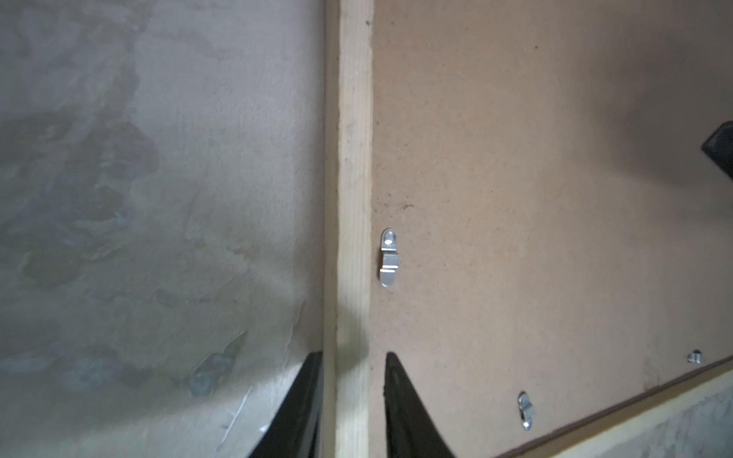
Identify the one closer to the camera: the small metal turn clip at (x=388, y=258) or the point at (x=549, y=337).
small metal turn clip at (x=388, y=258)
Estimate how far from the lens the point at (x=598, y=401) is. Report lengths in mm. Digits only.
193
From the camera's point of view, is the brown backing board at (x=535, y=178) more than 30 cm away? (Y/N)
N
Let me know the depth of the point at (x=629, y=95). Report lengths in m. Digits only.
0.191
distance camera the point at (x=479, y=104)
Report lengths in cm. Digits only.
14.2
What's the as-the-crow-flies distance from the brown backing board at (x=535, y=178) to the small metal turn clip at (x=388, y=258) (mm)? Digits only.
110
